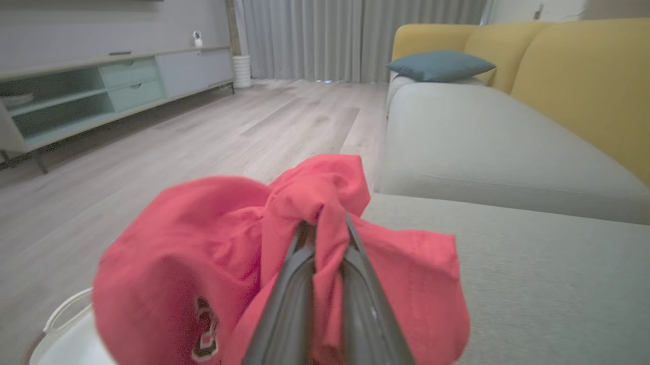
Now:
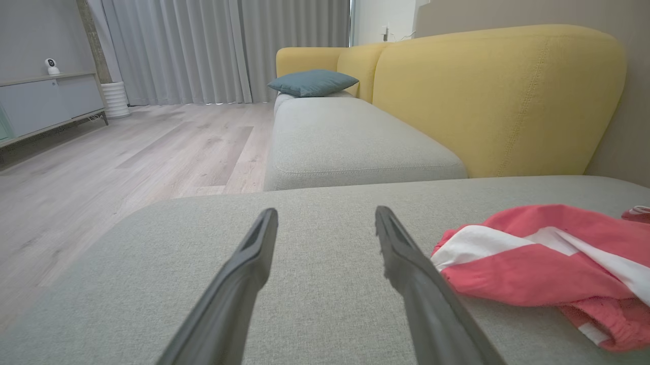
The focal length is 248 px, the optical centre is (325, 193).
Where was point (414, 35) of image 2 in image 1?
[584, 15]
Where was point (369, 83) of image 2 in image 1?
[512, 71]
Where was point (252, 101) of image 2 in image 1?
[359, 81]
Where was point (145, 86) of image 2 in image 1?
[266, 60]
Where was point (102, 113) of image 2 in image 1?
[231, 83]
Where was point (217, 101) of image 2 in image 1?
[327, 79]
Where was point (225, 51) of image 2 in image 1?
[342, 28]
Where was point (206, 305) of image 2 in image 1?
on the gripper
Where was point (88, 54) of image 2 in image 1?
[226, 29]
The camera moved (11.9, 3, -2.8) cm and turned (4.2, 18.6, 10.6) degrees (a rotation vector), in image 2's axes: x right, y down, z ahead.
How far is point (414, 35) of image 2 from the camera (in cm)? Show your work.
Match in image 1: (584, 15)
Lens distortion: too large to triangulate
Estimated depth ≈ 162.2 cm
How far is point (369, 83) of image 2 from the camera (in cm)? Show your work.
Match in image 1: (512, 71)
Lens distortion: too large to triangulate
Estimated depth ≈ 161.5 cm
